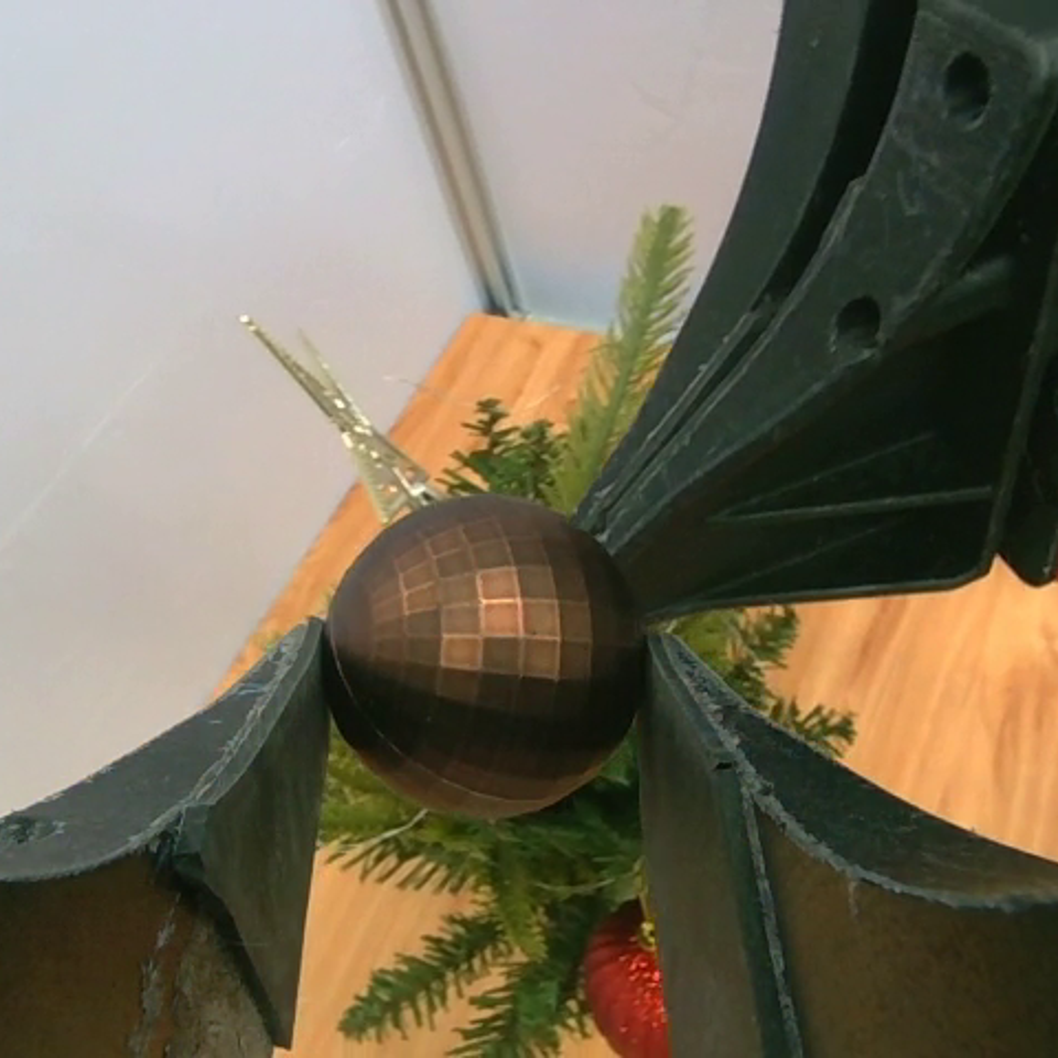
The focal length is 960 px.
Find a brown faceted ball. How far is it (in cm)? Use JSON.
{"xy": [488, 638], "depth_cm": 12.3}
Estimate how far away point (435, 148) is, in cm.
82.2
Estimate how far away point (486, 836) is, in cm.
29.7
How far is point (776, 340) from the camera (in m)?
0.143
